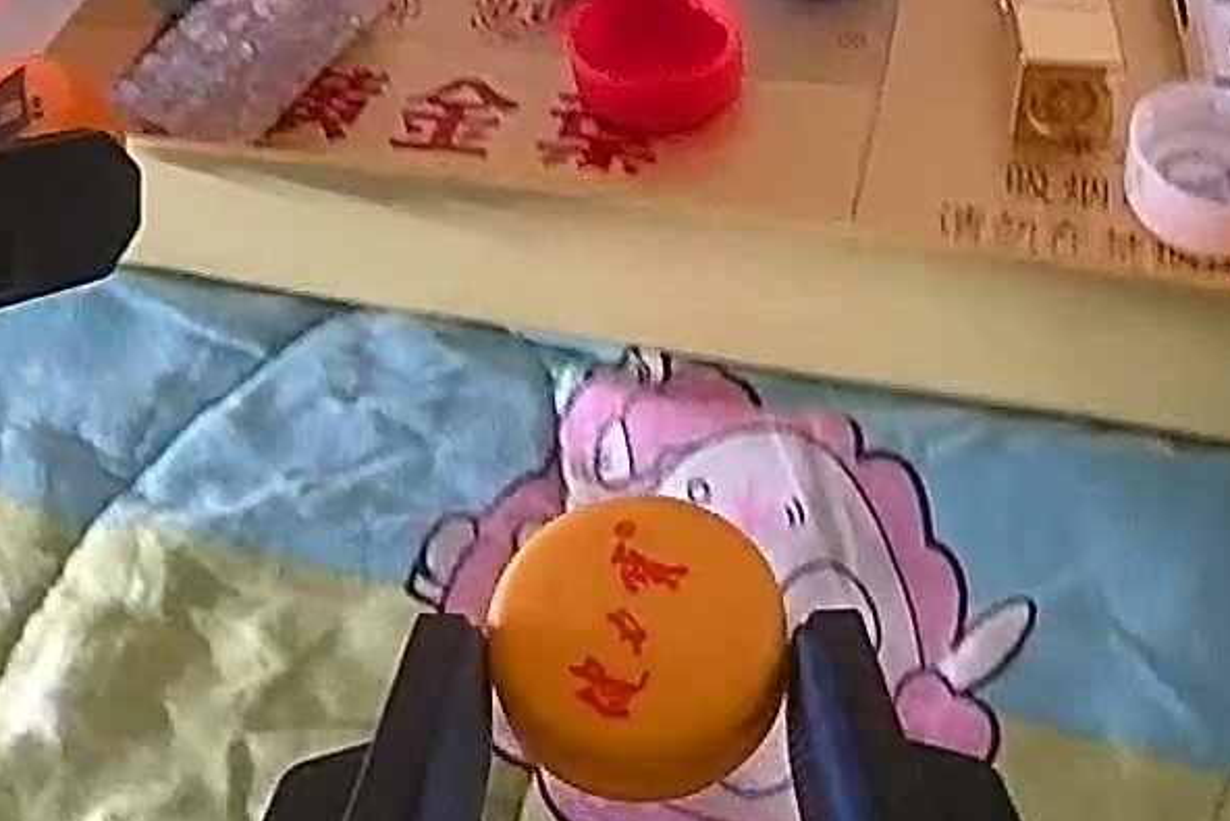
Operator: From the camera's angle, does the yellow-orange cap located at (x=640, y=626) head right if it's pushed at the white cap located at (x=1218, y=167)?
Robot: Yes.
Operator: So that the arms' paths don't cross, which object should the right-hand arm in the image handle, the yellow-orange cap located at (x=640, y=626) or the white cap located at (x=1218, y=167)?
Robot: The white cap.
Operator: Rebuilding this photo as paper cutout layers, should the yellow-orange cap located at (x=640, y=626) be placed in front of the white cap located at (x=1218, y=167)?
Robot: Yes.
